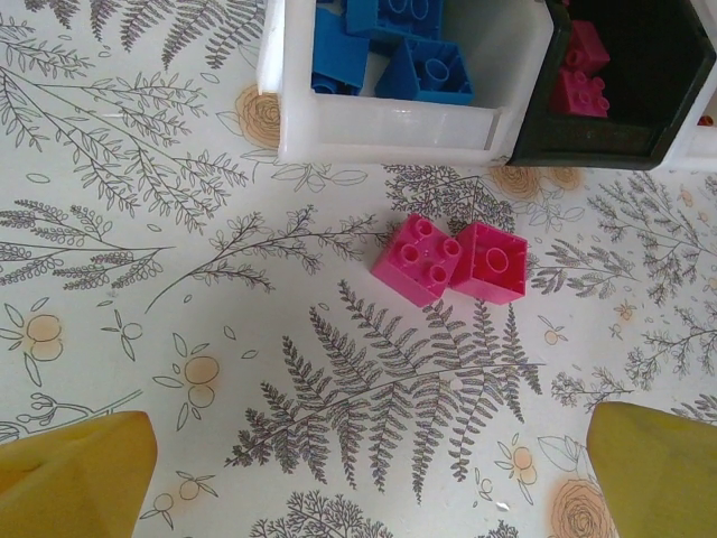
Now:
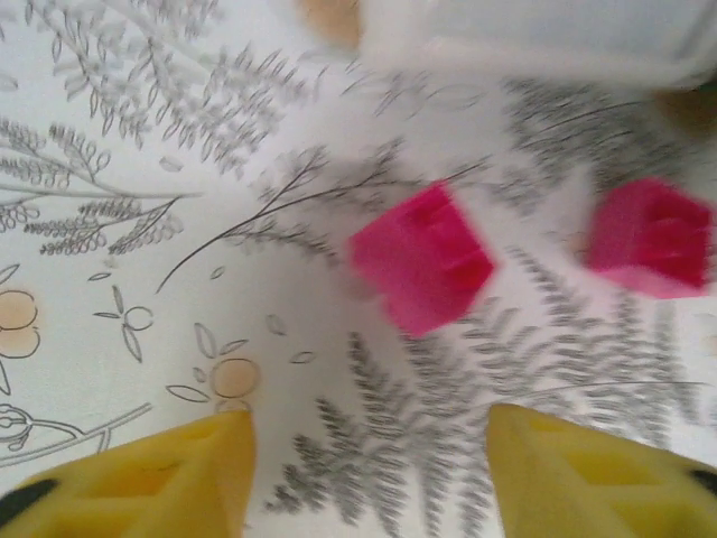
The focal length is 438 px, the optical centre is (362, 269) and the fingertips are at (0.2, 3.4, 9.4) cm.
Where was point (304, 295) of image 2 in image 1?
[249, 312]
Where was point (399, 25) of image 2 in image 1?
[300, 137]
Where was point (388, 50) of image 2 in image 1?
[294, 150]
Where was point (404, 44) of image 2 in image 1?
[305, 146]
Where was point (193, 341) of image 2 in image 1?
[171, 345]
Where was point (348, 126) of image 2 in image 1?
[276, 198]
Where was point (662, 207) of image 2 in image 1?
[488, 240]
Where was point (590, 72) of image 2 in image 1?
[433, 159]
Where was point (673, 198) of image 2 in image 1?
[495, 234]
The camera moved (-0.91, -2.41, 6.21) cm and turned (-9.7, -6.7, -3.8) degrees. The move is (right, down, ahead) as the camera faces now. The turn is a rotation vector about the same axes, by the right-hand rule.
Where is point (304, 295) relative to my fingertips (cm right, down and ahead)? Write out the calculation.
In image 1: (249, 312)
Lens distortion: small
Corrected for the turn = (249, 312) rotated by (9.7, 6.7, 3.8) degrees = (302, 232)
Disparity in y = 232 - 295 = -63 px
Pixels from centre = 232 - 269 = -37 px
Depth = (focal length * move down - pixels from centre * move ahead) / disparity = (438 * (-2.41) - (-37) * 6.21) / (-63) = (-1055.58 - (-229.77)) / (-63) = -825.81 / (-63) = 13.1 cm
Right of the camera = (x - centre x) * depth / focal length = (304 - 362) * 13.1 / 438 = -1.7 cm
Down from the camera = (y - centre y) * depth / focal length = (295 - 269) * 13.1 / 438 = 0.8 cm
Offset = (right, down, depth) - fingertips = (-1.7, 0.8, 13.1) - (0.2, 3.4, 9.4) = (-1.9, -2.6, 3.7) cm
Is that point where the fingertips would close? no
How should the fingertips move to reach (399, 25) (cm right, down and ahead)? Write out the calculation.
In image 1: (300, 137)
Lens distortion: small
Corrected for the turn = (300, 137) rotated by (9.7, 6.7, 3.8) degrees = (361, 50)
Disparity in x = 361 - 399 = -38 px
Pixels from centre = 361 - 362 = -1 px
Depth = (focal length * move right - pixels from centre * move ahead) / disparity = (438 * (-0.91) - (-1) * 6.21) / (-38) = (-398.58 - (-6.21)) / (-38) = -392.37 / (-38) = 10.3 cm
Right of the camera = (x - centre x) * depth / focal length = (399 - 362) * 10.3 / 438 = 0.9 cm
Down from the camera = (y - centre y) * depth / focal length = (25 - 269) * 10.3 / 438 = -5.7 cm
Offset = (right, down, depth) - fingertips = (0.9, -5.7, 10.3) - (0.2, 3.4, 9.4) = (0.7, -9.1, 0.9) cm
Is that point where the fingertips would close? no
